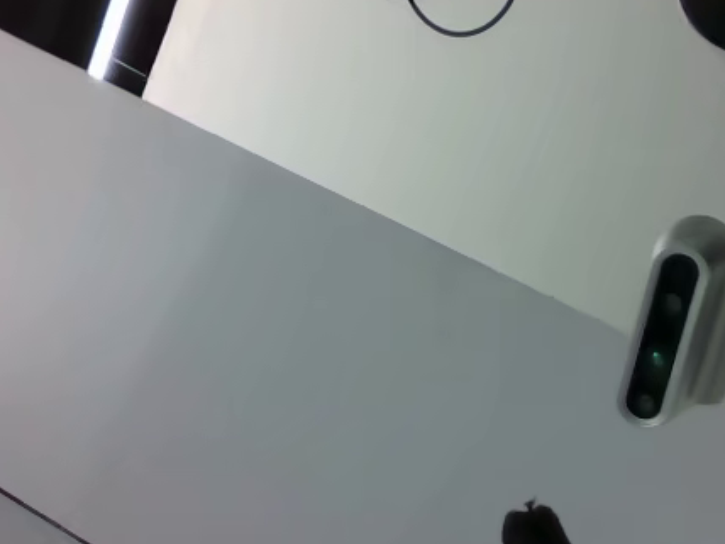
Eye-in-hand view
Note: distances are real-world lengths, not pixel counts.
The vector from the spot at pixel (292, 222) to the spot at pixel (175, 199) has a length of 11 cm.
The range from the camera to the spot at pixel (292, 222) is 89 cm.
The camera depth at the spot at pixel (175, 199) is 92 cm.
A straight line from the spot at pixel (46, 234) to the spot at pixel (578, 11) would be 96 cm long.
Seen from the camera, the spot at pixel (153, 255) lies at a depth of 92 cm.
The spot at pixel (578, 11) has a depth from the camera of 159 cm.
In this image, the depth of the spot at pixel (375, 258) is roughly 87 cm.
